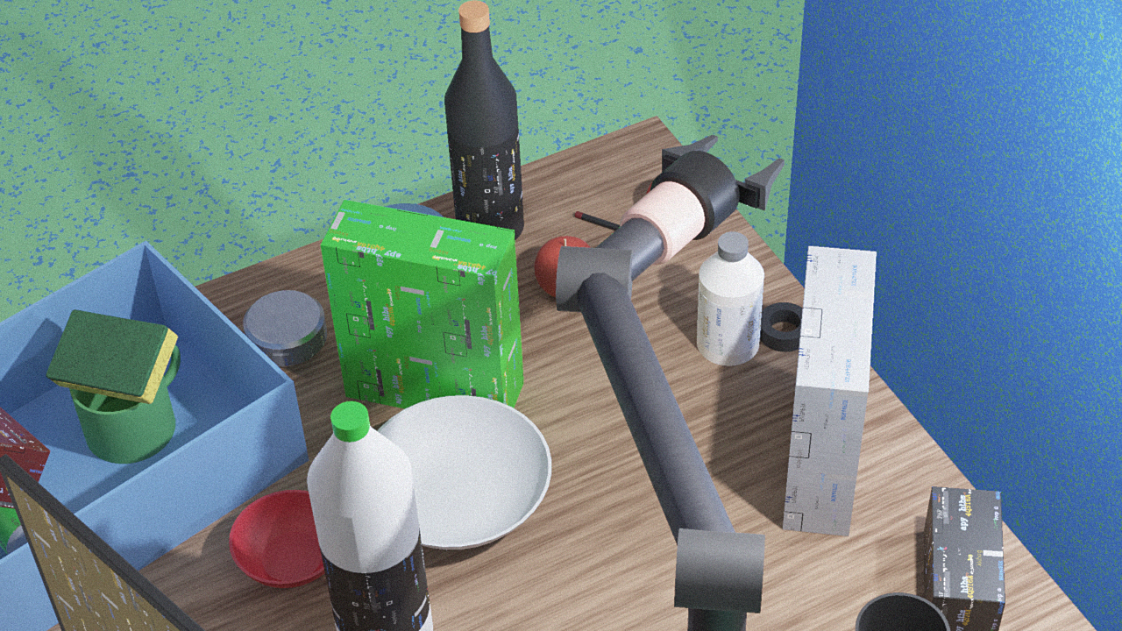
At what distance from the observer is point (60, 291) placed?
1940 millimetres

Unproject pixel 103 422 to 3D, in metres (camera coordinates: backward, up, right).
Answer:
(-1.890, -0.105, -0.447)

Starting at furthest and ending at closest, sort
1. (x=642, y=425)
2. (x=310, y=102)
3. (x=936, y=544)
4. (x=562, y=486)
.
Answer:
(x=310, y=102) > (x=562, y=486) > (x=936, y=544) > (x=642, y=425)

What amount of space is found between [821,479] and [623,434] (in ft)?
0.777

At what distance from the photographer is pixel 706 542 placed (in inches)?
50.65

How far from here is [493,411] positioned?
1.923 m

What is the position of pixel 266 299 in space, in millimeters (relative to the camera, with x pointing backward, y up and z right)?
(-2042, 17, -310)

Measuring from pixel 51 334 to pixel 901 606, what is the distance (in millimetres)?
889

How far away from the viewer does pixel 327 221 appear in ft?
10.268

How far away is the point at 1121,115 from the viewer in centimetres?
180.4

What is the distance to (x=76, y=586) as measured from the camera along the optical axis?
1351 millimetres

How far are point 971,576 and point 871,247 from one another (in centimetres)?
70.2

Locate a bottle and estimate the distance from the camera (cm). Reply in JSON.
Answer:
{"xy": [729, 302], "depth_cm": 193.7}

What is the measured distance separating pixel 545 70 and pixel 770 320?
1.430m

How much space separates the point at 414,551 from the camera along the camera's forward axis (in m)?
1.671

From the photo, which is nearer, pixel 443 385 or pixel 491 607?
pixel 491 607

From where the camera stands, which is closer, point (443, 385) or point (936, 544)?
point (936, 544)

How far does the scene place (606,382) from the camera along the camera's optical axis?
199.5cm
